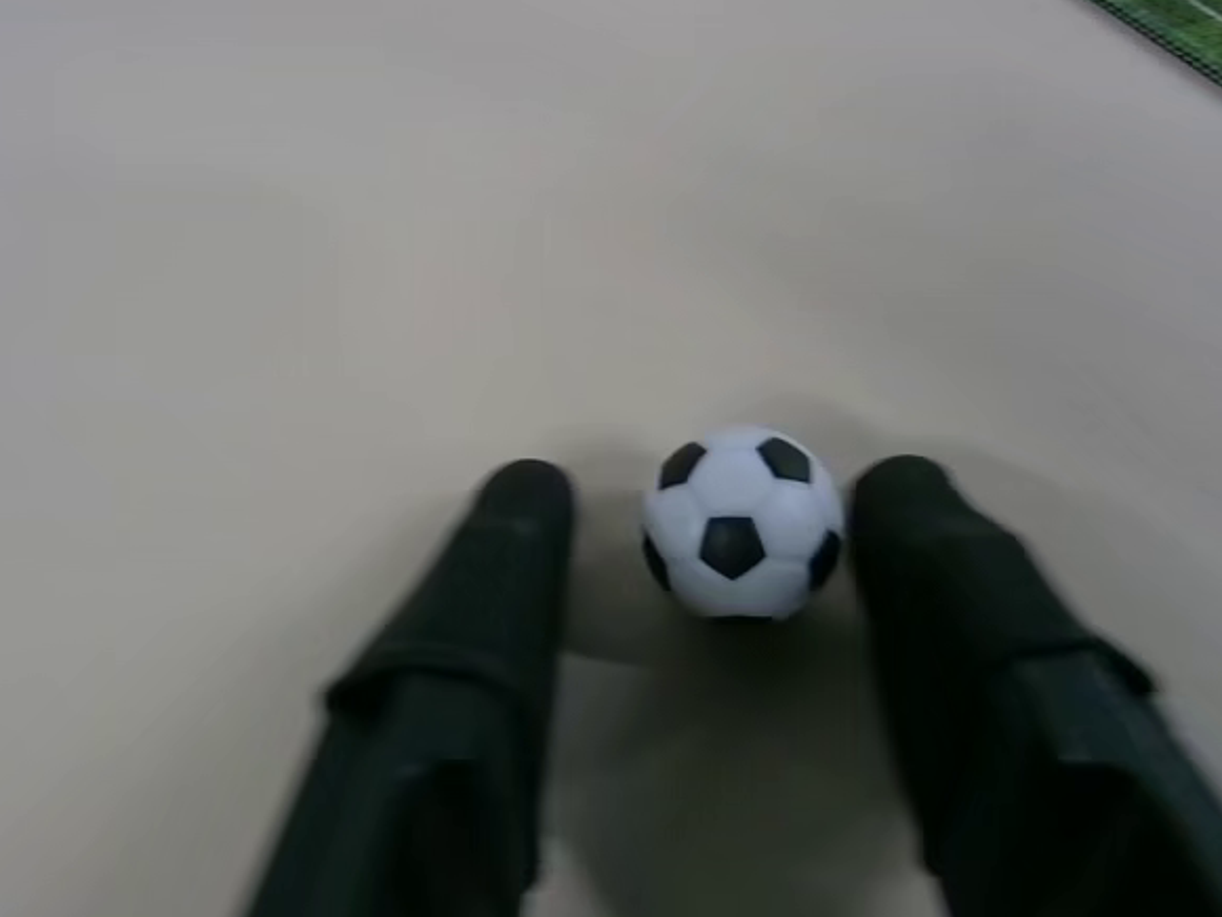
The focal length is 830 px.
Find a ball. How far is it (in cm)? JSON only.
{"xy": [743, 526], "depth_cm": 8.9}
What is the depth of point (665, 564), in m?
0.095
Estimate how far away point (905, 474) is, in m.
0.097
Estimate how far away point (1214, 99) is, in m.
0.166
